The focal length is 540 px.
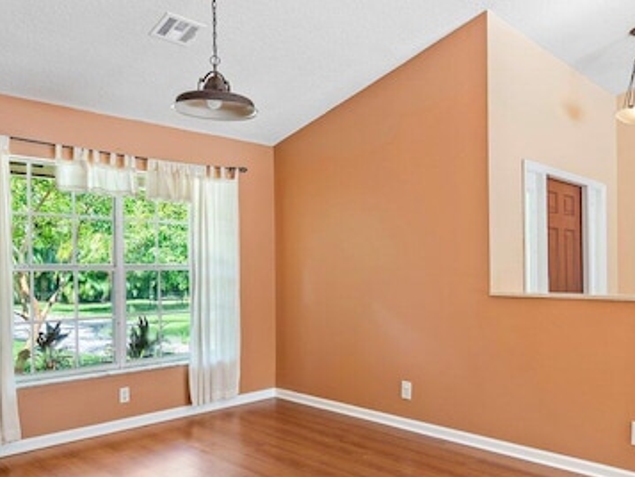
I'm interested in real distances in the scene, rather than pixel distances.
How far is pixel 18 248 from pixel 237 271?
169cm

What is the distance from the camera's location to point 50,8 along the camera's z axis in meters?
3.32

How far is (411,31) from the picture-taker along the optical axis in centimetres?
388

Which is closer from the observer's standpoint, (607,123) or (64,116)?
(64,116)

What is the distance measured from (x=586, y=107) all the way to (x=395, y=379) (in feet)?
10.2

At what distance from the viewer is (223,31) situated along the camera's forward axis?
364 cm

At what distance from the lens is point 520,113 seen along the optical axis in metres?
4.03

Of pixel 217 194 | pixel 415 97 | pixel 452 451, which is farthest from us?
pixel 217 194

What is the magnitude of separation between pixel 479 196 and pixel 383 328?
1356 mm

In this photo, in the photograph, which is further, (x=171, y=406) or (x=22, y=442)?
(x=171, y=406)

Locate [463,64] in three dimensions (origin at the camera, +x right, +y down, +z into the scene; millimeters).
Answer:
(1064, -1239, 3889)

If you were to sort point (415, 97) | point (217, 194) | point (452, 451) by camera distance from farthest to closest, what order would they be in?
point (217, 194) > point (415, 97) > point (452, 451)

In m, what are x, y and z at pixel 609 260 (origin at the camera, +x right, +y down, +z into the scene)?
(2.94, 0.22, 5.12)

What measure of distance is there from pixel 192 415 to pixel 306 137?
8.88 feet

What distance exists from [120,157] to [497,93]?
295 centimetres

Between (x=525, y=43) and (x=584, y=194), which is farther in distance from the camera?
(x=584, y=194)

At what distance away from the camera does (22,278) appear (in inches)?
165

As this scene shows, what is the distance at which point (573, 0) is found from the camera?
12.1ft

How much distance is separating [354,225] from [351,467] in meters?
2.06

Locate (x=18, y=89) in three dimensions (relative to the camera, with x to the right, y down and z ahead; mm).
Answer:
(-2014, -998, 4078)

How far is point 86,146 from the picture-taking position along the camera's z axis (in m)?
4.42

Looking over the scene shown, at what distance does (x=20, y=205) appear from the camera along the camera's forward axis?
4221 mm

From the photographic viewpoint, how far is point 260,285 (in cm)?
536
